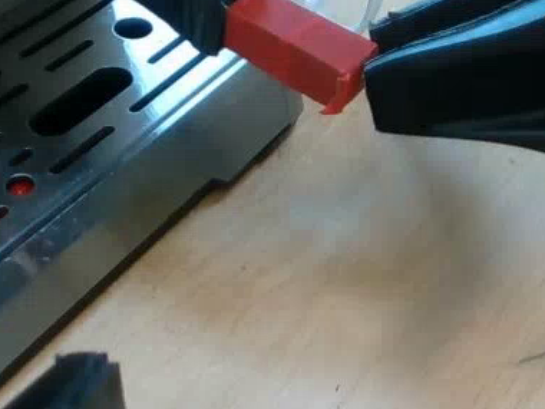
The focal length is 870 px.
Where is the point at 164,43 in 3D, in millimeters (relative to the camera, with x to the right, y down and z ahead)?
(-52, -77, 424)

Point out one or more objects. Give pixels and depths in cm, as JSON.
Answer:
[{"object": "table", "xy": [429, 267], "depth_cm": 41.3}]

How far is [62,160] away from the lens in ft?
1.192

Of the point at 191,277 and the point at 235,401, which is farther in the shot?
the point at 191,277

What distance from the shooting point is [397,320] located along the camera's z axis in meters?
0.389

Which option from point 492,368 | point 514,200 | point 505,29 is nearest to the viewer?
point 505,29

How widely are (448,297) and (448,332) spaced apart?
2.0 centimetres

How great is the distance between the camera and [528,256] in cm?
42.2

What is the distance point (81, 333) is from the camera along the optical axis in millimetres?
372

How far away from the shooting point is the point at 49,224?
34.0 cm

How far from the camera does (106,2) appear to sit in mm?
447

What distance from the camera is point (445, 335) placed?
1.261 ft

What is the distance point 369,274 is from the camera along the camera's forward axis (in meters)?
0.406

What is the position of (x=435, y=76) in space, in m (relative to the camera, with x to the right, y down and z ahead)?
(0.044, -0.035, 0.235)

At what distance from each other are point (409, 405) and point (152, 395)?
0.345 ft

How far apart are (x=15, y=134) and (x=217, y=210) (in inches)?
4.04

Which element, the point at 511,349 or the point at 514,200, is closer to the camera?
the point at 511,349

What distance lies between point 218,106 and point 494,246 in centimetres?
15.1
